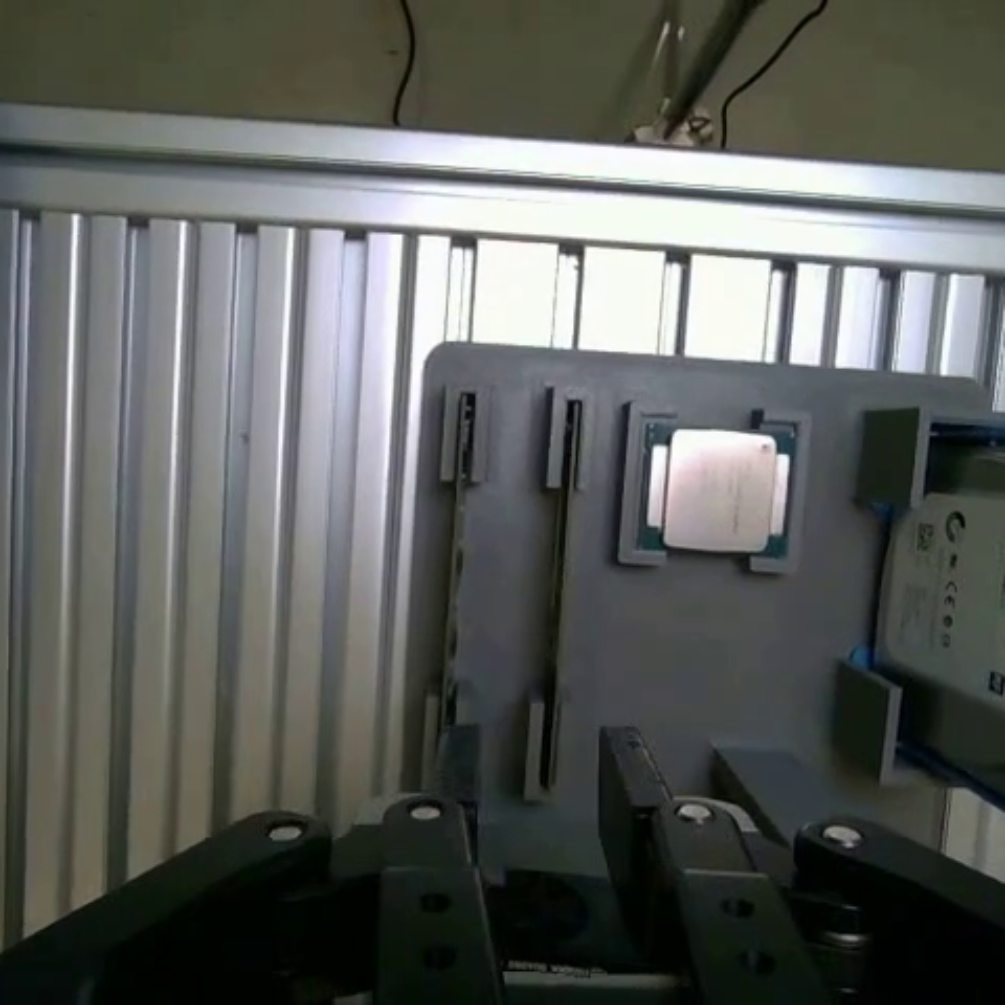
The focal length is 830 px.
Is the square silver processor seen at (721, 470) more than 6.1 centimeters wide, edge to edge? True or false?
false

